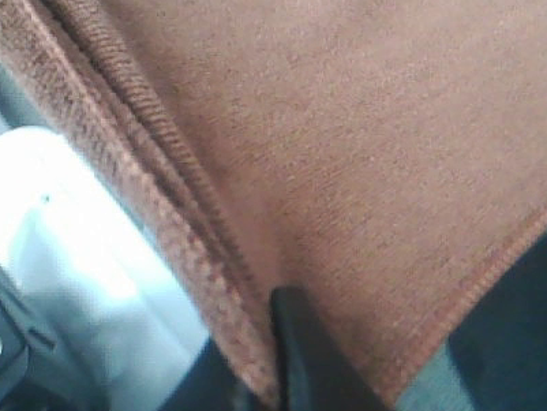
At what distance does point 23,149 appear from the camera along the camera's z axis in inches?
23.93

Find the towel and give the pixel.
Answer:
[374, 96]

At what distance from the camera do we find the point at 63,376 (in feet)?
1.394

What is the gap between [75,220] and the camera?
58.3 centimetres

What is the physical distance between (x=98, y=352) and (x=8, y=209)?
153mm

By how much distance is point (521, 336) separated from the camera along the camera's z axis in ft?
1.093

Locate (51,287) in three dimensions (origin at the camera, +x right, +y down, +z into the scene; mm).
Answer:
(-187, 69, 580)

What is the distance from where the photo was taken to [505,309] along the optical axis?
0.336 m

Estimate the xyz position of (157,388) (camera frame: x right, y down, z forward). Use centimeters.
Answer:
(-9.1, 14.3, 54.7)

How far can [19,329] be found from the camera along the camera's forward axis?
14.52 inches

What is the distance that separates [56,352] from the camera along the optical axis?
17.09 inches

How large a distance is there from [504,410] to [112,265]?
1.119 feet

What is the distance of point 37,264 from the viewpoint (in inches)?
23.07
